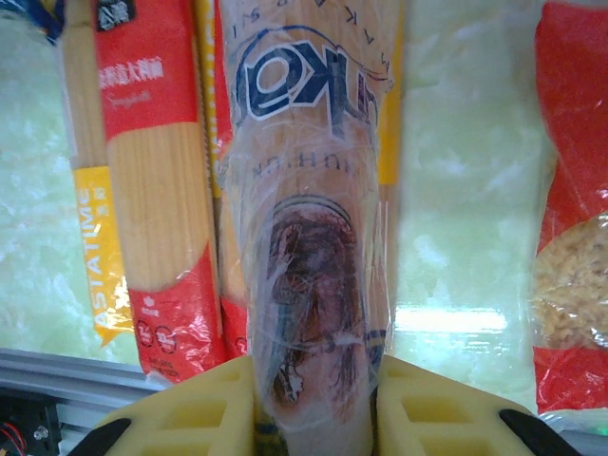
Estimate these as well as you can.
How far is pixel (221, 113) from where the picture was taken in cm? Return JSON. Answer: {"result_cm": 22.6}
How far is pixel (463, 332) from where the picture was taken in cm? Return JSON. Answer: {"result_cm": 24.7}
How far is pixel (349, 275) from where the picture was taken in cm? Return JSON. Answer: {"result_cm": 7.0}
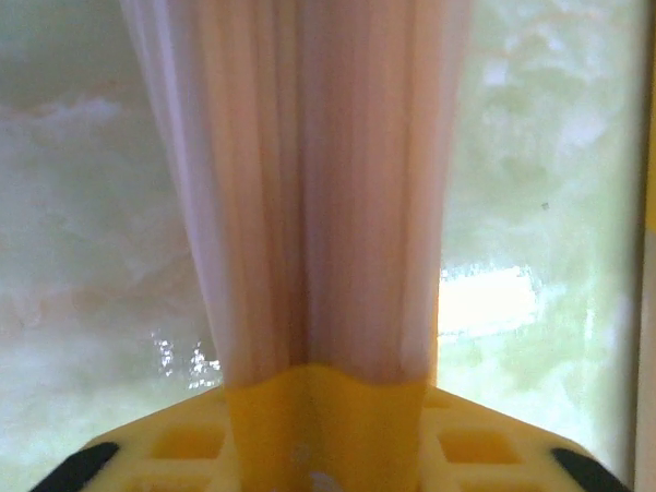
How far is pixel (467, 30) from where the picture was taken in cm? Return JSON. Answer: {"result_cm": 9.8}
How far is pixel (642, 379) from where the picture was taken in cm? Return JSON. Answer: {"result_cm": 12.3}
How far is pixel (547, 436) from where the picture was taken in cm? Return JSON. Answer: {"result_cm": 6.6}
